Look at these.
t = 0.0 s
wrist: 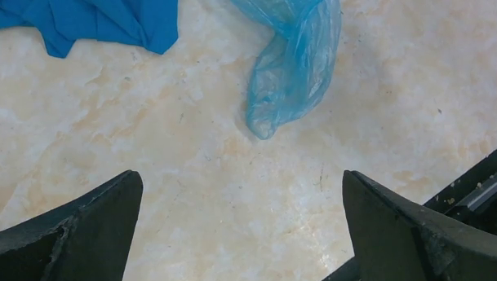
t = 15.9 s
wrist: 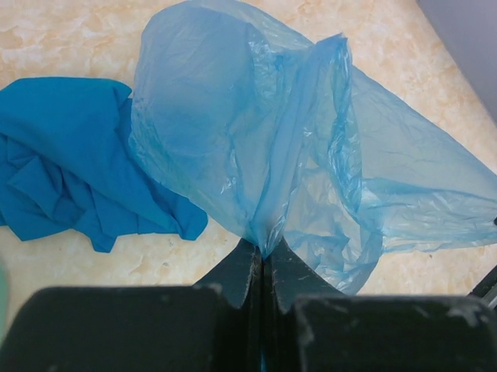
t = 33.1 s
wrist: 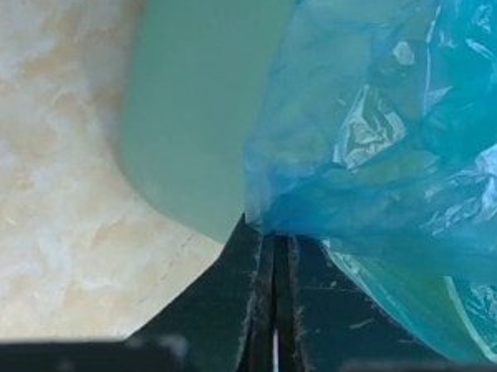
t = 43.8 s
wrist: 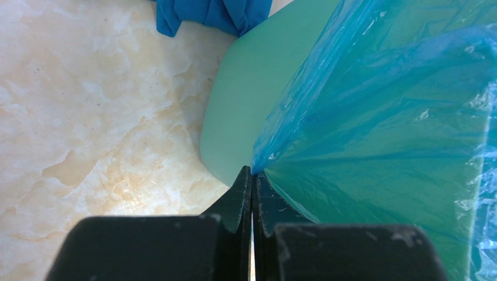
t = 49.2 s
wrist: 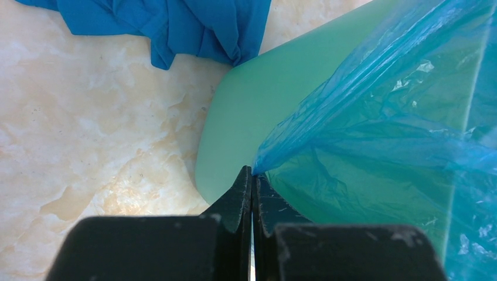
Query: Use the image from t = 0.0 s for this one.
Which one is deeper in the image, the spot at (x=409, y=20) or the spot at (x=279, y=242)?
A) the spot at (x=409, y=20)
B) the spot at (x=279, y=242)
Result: A) the spot at (x=409, y=20)
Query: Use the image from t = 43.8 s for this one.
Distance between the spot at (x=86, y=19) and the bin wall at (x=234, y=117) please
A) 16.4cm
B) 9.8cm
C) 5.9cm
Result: A) 16.4cm
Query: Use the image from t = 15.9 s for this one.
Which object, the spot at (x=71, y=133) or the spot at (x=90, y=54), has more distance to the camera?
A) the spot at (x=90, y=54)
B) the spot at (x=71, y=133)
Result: A) the spot at (x=90, y=54)
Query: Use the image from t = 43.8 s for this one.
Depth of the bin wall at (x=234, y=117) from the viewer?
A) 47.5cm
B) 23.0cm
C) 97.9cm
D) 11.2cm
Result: B) 23.0cm
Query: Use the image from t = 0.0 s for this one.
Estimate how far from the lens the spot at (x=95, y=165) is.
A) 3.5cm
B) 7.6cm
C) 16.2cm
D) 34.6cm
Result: D) 34.6cm
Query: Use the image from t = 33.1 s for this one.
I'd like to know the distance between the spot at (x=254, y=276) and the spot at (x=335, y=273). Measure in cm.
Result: 1.2cm.
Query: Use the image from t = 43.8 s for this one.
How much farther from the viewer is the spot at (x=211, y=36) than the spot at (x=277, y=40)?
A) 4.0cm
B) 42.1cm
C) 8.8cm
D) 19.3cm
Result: C) 8.8cm
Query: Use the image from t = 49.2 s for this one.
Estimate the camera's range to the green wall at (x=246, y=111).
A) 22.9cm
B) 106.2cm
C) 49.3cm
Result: A) 22.9cm
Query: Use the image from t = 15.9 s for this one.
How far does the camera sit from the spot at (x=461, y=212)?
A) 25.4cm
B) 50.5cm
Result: A) 25.4cm
